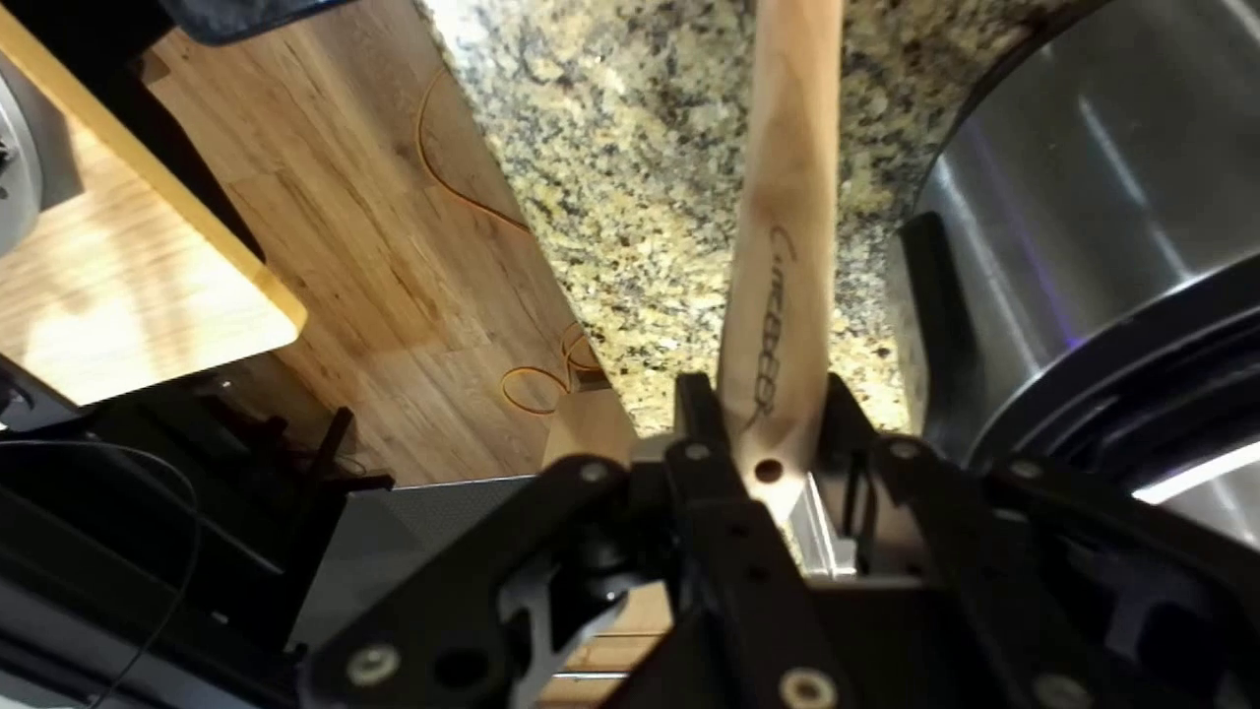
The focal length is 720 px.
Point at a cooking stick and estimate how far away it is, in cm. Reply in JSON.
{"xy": [772, 360], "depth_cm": 14.5}
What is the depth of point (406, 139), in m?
1.418
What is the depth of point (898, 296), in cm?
31.8
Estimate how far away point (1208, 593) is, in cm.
9.5
